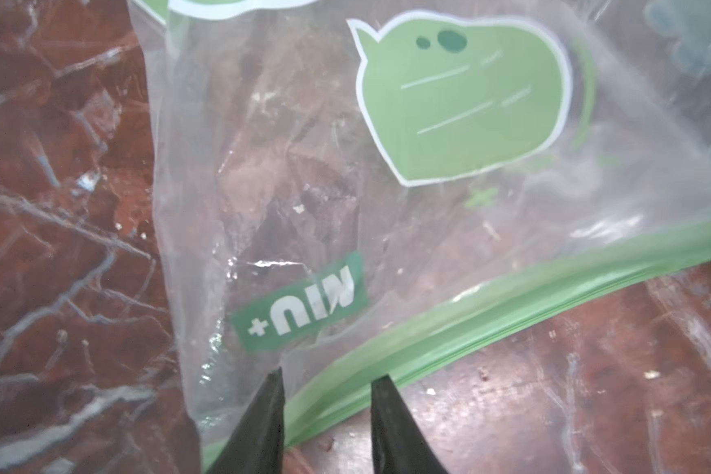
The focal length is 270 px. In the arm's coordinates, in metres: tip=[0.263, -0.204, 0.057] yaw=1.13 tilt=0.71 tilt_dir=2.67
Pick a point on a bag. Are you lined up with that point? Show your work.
Bag: at (330, 248)
Spot straight below the gripper: (325, 355)
Gap right in the image ≈ 0.003 m
Gap up in the image ≈ 0.051 m
Image right, in the arm's axes = (cos(yaw), sin(yaw)) = (cos(1.13), sin(1.13)) = (0.427, 0.904)
Image up, in the arm's axes = (-sin(yaw), cos(yaw)) = (-0.904, 0.427)
Move = gap right × image right + gap up × image up = 0.003 × (0.427, 0.904) + 0.051 × (-0.904, 0.427) = (-0.045, 0.024) m
New position = tip + move = (0.263, -0.204) + (-0.045, 0.024) = (0.218, -0.180) m
Length of the move = √((-0.045)² + 0.024²) = 0.051 m
Lined up (within 0.02 m)? 0.051 ≥ 0.02, so no
